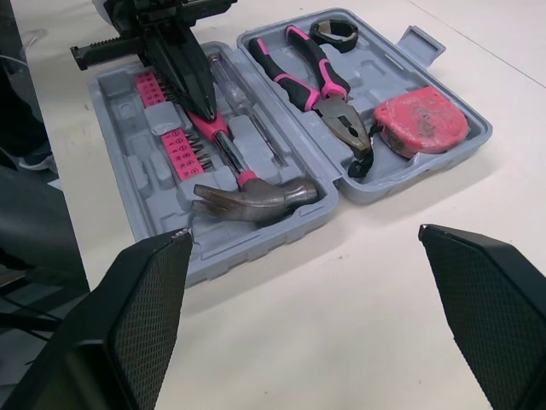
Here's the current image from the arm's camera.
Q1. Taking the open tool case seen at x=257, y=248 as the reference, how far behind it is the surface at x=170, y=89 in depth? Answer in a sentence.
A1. Subtracting the depth of the open tool case seen at x=257, y=248 from that of the surface at x=170, y=89 gives 3.1 inches.

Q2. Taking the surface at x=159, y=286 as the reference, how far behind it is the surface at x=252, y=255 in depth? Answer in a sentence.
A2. Subtracting the depth of the surface at x=159, y=286 from that of the surface at x=252, y=255 gives 4.8 inches.

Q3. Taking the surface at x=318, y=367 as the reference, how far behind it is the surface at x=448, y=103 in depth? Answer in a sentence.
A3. Subtracting the depth of the surface at x=318, y=367 from that of the surface at x=448, y=103 gives 3.2 inches.

